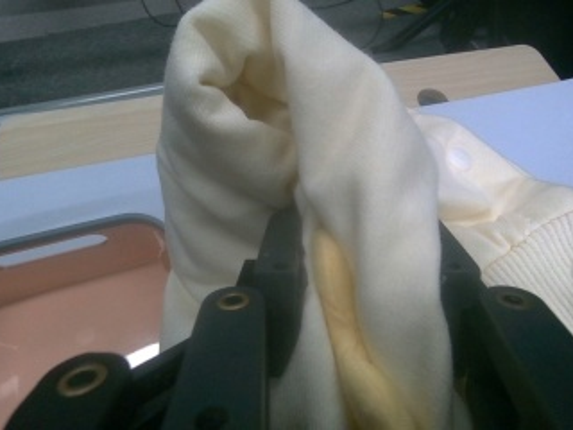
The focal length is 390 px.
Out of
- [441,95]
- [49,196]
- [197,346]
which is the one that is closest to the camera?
[197,346]

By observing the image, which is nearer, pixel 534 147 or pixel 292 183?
pixel 292 183

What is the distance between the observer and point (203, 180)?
11.1 centimetres

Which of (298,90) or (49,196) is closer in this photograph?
(298,90)

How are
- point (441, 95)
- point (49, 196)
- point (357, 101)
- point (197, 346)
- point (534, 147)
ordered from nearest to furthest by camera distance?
point (197, 346)
point (357, 101)
point (49, 196)
point (534, 147)
point (441, 95)

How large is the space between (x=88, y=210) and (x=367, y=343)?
1.275ft

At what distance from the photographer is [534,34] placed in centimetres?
117.1

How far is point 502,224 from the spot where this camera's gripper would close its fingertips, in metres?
0.08

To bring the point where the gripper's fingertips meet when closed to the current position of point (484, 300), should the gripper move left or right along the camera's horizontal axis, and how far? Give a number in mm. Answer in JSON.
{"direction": "right", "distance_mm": 19}

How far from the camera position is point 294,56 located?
0.285ft

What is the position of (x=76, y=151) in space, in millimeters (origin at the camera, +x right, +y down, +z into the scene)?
(-235, -71, 451)

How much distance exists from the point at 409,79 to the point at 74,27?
1.27m

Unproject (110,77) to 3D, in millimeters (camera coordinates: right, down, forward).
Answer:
(-561, -439, 1280)

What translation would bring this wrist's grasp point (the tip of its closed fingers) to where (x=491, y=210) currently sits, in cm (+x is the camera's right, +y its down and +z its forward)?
(6.7, -0.9, 4.2)

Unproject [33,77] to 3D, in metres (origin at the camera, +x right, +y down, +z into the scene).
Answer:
(-0.779, -0.423, 1.250)

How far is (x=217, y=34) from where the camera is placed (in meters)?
0.09

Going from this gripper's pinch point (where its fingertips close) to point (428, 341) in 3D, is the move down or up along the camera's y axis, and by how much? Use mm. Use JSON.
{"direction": "down", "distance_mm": 17}

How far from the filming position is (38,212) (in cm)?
39.8

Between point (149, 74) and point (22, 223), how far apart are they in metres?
1.04

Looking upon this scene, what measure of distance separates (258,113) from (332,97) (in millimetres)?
25

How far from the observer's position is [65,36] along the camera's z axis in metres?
1.33

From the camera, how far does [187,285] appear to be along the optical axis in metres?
0.12

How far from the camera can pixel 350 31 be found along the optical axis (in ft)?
4.98

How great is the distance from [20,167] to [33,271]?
164 millimetres

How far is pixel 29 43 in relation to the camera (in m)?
1.30

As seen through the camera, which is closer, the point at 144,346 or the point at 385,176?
the point at 385,176

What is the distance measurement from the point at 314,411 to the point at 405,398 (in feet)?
0.06
